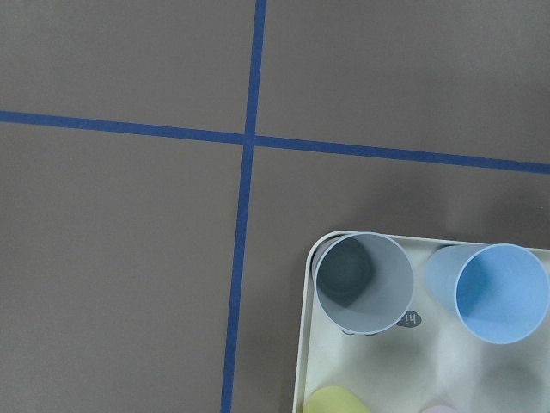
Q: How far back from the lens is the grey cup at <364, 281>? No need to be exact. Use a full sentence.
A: Measured from the camera, the grey cup at <364, 281> is 372 mm away.
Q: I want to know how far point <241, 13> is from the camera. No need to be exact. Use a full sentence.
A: The depth at point <241, 13> is 377 mm.
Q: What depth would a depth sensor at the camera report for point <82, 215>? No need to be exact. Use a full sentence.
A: From the look of it, point <82, 215> is 367 mm from the camera.
